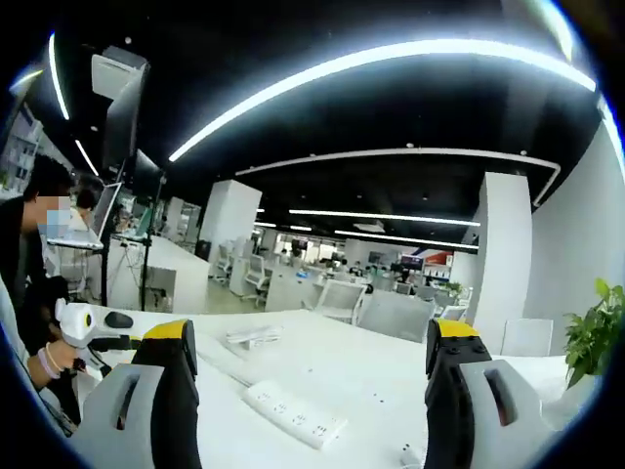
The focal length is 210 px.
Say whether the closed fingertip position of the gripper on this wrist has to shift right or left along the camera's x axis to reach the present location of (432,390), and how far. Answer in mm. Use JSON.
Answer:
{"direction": "right", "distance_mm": 37}

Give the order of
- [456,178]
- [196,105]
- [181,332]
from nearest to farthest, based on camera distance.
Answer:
[181,332], [196,105], [456,178]

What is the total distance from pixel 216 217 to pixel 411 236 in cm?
471.5

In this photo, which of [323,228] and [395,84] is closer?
[395,84]

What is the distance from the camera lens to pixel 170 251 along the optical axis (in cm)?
211.5

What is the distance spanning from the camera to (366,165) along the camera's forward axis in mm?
3172

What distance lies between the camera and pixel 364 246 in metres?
4.755

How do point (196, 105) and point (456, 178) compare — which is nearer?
point (196, 105)

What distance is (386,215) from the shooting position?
4393 mm

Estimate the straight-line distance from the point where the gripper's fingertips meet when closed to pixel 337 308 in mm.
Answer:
1906

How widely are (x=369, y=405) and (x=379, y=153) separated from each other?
112.19 inches

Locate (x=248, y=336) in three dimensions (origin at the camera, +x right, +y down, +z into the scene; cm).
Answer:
(-20.1, 32.7, 58.4)

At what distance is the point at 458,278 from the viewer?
147.25 inches

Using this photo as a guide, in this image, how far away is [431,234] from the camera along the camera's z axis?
4421 millimetres

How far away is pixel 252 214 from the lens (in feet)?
16.386

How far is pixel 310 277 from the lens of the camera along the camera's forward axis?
116.93 inches

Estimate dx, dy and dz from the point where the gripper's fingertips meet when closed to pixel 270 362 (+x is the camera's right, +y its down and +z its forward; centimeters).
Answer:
(-13.1, 32.5, 39.6)

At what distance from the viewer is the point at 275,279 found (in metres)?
3.206

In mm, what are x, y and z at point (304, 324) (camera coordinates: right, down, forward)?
(-35, 446, 953)

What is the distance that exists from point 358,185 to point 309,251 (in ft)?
6.061

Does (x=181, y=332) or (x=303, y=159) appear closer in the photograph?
(x=181, y=332)

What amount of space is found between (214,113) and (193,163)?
238.4 centimetres

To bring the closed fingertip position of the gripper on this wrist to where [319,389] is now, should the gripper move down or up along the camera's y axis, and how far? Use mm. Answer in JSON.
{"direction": "down", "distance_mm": 344}

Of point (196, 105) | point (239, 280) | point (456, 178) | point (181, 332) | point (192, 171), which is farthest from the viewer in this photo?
point (192, 171)

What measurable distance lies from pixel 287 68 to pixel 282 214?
3.701 metres

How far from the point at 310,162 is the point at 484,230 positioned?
3.056m

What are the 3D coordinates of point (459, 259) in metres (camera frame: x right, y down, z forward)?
(3.404, 0.574, 3.843)
